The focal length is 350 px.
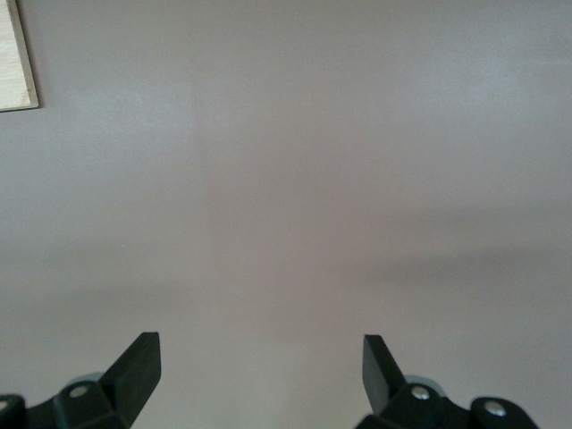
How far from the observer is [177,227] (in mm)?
538

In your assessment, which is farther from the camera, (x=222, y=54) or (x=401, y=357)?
(x=401, y=357)

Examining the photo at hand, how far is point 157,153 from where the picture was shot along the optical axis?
516mm

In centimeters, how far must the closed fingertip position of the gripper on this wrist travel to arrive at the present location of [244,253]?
38.4

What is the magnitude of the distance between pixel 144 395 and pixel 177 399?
0.55 metres

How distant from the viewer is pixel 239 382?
591 mm

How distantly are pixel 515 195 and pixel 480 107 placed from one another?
0.14 m

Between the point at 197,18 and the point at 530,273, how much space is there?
24.60 inches

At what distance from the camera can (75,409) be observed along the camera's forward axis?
3.83 inches

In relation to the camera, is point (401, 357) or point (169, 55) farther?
point (401, 357)

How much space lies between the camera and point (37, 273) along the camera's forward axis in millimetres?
562

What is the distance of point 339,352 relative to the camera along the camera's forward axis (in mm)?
573

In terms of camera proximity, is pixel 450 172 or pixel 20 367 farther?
pixel 20 367

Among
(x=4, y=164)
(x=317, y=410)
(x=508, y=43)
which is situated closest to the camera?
(x=508, y=43)

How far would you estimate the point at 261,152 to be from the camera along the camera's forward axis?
51.0 centimetres

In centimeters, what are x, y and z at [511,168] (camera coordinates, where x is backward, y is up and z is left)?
(-50.3, 7.0, -32.7)

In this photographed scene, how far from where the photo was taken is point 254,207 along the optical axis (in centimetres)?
52.8

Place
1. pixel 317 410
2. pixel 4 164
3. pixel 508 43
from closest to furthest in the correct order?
pixel 508 43 → pixel 4 164 → pixel 317 410

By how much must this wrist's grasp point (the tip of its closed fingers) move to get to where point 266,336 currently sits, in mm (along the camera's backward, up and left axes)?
(-407, -140, 25)

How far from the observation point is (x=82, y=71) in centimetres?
49.5

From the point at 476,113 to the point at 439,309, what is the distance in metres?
0.30

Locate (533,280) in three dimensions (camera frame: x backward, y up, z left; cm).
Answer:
(-53.6, -10.1, -38.3)

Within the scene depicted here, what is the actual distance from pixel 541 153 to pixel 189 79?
51.8 cm

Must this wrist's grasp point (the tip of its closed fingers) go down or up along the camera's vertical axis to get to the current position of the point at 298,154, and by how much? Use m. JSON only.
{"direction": "up", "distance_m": 0.150}

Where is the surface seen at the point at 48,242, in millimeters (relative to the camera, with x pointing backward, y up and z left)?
(-551, -43, 385)

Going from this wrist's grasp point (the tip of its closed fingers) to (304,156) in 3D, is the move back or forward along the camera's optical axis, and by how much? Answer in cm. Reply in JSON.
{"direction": "forward", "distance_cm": 34.6}

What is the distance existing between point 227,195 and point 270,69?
19.2 centimetres
